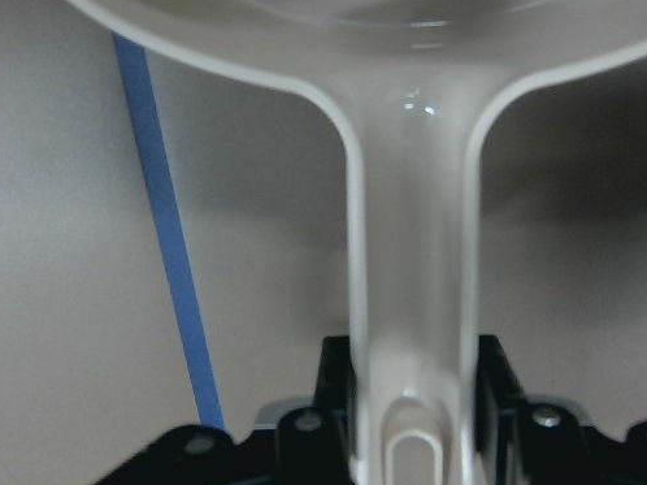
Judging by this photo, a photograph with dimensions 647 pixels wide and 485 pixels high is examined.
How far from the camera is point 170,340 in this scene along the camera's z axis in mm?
242

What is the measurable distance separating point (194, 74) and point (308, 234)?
0.218 feet

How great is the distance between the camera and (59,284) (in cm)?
23.9

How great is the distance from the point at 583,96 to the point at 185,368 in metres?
0.178

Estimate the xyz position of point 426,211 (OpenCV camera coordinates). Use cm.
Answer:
(2.6, -0.8, 15.4)

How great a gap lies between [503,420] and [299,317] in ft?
0.396

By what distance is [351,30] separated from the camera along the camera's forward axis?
18.5cm

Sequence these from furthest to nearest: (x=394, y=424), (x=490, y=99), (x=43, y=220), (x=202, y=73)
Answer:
(x=43, y=220), (x=202, y=73), (x=394, y=424), (x=490, y=99)

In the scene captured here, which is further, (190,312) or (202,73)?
(190,312)

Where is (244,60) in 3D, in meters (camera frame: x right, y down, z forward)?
(-0.019, -0.044, 0.148)

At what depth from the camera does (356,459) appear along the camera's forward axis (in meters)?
0.149

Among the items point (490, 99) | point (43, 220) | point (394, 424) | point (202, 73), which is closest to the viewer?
point (490, 99)

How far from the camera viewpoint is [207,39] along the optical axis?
0.156 meters

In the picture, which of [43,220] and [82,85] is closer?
[82,85]

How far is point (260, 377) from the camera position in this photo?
0.800ft

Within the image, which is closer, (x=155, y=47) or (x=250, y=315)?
(x=155, y=47)

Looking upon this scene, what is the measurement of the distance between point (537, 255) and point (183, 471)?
0.151m

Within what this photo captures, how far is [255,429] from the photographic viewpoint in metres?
0.112

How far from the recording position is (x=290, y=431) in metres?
0.109

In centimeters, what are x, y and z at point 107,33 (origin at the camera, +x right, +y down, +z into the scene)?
(-7.0, -6.8, 20.1)

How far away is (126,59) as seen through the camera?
203 millimetres

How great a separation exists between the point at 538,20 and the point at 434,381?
0.111 metres
